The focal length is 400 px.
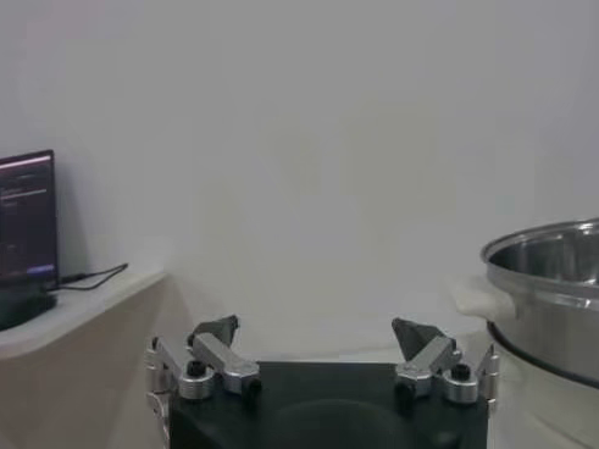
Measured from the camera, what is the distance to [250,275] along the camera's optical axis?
2.516 feet

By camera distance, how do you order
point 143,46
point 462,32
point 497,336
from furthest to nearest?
point 143,46
point 462,32
point 497,336

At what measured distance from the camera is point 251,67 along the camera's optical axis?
0.73 metres

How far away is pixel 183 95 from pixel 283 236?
325 millimetres

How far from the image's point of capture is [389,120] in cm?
70.8

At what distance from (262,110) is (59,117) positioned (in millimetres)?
415

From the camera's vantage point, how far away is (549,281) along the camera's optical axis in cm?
30.3

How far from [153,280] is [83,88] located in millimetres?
402

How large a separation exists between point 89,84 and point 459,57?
69.0cm

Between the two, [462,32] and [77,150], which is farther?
[77,150]

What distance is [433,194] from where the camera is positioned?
27.87 inches

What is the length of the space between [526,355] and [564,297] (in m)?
0.07

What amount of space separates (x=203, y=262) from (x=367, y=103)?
42.8cm

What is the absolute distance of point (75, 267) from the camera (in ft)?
2.68

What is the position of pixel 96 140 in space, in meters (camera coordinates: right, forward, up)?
(-0.399, 0.790, 0.164)

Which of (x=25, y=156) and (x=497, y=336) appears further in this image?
(x=25, y=156)

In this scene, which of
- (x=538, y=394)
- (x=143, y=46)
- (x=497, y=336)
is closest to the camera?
(x=538, y=394)

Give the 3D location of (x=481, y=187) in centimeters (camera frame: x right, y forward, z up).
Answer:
(31.7, 69.5, 6.5)

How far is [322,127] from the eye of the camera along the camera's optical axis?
2.383 ft

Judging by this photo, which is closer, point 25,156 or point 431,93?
point 431,93

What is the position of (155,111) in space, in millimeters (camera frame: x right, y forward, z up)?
(-275, 768, 215)

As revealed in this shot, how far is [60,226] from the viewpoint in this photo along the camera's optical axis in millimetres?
816

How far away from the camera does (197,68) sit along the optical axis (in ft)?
2.46
